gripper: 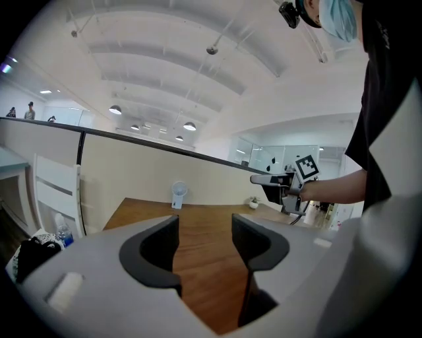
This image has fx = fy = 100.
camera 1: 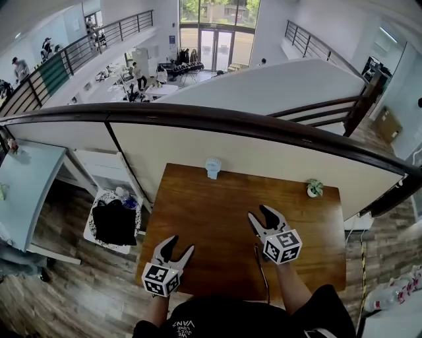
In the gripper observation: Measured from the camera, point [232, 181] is 2.1 feet away.
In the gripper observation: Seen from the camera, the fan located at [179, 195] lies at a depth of 1.4 feet.
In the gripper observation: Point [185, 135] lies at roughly 19.9 feet from the camera.
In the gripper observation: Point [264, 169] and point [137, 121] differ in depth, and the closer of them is point [264, 169].
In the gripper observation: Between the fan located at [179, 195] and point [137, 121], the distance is 21.4 feet.
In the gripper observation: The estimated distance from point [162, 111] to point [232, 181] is 18.1 feet.
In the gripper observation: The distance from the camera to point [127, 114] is 14.4 feet.
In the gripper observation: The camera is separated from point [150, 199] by 1.4 feet.
